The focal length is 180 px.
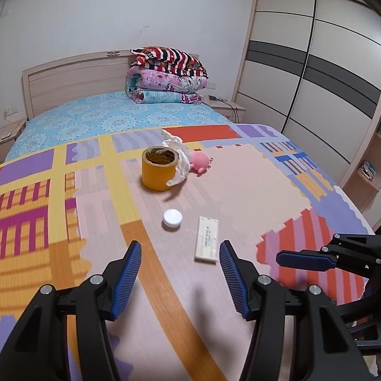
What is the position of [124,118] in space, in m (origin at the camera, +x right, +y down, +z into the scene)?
(-0.413, -0.466, 1.026)

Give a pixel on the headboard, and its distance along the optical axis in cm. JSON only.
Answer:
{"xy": [74, 76], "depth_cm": 114.5}

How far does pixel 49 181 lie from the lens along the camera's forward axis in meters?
0.204

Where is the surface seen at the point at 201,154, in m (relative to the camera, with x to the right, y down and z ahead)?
(0.017, -0.054, 0.269)

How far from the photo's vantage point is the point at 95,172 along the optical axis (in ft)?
0.771

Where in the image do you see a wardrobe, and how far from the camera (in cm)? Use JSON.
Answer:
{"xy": [308, 73], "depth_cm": 120.4}

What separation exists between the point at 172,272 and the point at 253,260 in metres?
0.091

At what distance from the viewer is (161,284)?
0.148 metres

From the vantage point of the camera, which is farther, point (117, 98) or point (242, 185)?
point (117, 98)

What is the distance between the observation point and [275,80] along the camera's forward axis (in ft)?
5.103

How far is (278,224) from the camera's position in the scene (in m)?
0.227

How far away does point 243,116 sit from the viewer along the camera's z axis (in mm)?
2119

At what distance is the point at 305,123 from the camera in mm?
1447

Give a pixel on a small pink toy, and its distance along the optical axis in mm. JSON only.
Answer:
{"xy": [199, 163], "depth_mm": 264}

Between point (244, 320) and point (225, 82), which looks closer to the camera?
point (244, 320)

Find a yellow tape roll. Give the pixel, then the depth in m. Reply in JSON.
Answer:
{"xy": [160, 167], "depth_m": 0.205}

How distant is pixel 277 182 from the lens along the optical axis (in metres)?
0.300

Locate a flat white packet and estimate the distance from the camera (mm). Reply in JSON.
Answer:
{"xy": [206, 242], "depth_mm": 188}

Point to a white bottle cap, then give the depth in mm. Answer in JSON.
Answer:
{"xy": [173, 218], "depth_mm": 190}

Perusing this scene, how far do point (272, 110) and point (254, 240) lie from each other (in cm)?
200.9

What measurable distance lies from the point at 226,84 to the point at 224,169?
2.210 metres

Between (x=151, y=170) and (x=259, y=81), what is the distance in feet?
7.189

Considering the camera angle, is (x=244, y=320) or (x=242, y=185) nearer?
(x=244, y=320)
